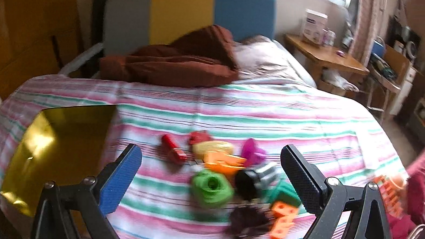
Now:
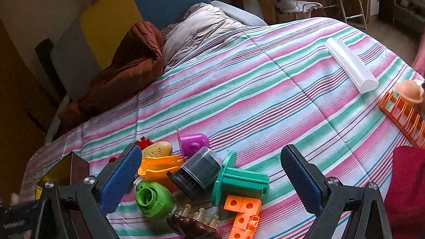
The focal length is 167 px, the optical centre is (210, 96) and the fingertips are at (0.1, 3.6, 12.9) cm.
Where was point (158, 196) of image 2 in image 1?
[223, 186]
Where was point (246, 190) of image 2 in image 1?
[293, 199]
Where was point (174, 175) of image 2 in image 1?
[246, 173]
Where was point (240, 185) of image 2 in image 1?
[291, 195]
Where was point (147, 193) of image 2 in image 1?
[211, 181]
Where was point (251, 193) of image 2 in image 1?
[294, 203]
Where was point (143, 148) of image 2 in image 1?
[204, 139]
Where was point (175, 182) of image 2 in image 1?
[240, 179]
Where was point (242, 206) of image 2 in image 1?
[286, 210]
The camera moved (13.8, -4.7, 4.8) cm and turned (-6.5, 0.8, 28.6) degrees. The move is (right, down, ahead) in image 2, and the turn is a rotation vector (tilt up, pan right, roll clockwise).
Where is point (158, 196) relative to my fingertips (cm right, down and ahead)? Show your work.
In image 1: (223, 186)
Lens distortion: too large to triangulate
Depth ≈ 18.0 cm
Right of the camera ≈ -6.8 cm
Down from the camera ≈ 13.0 cm
Offset = (right, down, depth) - fingertips = (-6.8, 13.0, 18.0) - (0.1, 3.6, 12.9) = (-6.9, 9.4, 5.1) cm
Would closing now pinch that exact spot? no
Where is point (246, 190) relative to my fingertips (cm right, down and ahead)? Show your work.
In image 1: (293, 199)
Lens distortion: too large to triangulate
Depth ≈ 16.0 cm
Right of the camera ≈ 3.9 cm
Down from the camera ≈ 10.3 cm
Offset = (right, down, depth) - fingertips = (3.9, 10.3, 16.0) - (0.1, 3.6, 12.9) = (3.8, 6.7, 3.1) cm
Would closing now pinch that exact spot? no
